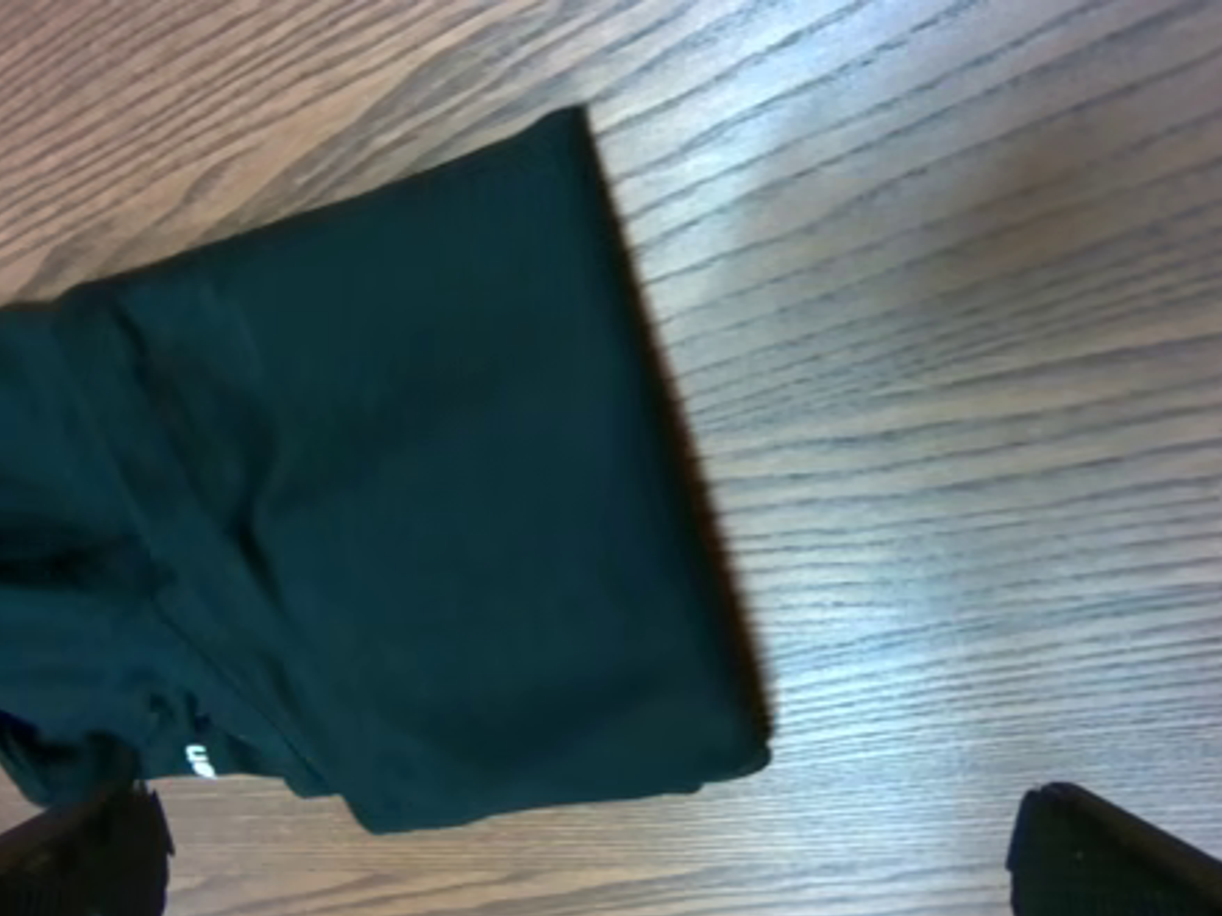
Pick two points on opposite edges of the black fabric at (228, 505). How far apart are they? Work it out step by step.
True size ≈ 21.1 cm
Edges: (156, 266), (316, 791)
Size in the image = √((316 − 156)² + (791 − 266)²) = 549 px
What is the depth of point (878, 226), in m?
0.220
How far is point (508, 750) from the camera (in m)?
0.319
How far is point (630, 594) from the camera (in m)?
0.279
